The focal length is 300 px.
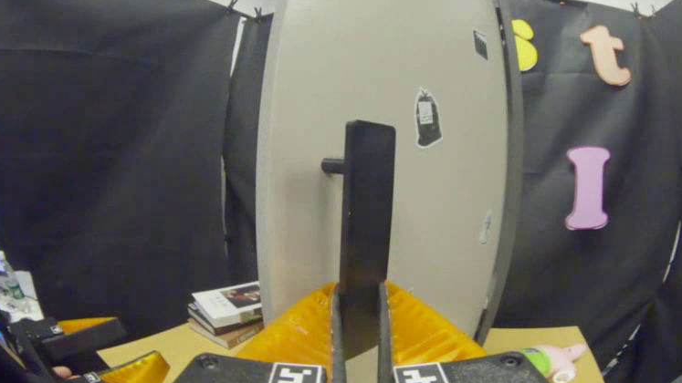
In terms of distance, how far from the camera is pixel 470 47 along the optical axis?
0.277 metres

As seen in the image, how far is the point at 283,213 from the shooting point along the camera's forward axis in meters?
0.145

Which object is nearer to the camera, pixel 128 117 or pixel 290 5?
pixel 290 5

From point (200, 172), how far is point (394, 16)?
42.39 inches

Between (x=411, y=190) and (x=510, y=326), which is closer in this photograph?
(x=411, y=190)

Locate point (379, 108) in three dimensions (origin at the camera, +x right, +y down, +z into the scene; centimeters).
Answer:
(2.5, -6.2, 18.4)

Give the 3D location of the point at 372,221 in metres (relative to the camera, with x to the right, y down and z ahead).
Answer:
(0.015, 0.016, 0.137)

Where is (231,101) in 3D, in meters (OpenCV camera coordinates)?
(-0.482, -0.434, 1.161)

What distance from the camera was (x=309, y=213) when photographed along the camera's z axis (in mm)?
155

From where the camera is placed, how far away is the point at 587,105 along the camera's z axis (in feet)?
2.202

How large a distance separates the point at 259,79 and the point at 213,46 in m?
0.286

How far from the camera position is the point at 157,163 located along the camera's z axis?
993 millimetres

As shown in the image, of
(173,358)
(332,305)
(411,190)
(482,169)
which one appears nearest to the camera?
(332,305)

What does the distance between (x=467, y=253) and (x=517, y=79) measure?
0.953 ft

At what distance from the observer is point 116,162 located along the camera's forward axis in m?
0.894

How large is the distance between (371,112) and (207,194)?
1098 millimetres

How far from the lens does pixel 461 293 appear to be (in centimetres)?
31.9

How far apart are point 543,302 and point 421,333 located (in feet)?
3.375

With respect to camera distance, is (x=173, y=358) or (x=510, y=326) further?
(x=510, y=326)

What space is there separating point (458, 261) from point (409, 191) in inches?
5.55

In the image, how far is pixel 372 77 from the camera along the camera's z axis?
17.8 centimetres

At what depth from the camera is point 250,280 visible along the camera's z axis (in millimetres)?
1214

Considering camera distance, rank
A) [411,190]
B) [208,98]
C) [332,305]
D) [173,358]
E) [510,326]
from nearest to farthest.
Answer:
[332,305] → [411,190] → [173,358] → [510,326] → [208,98]
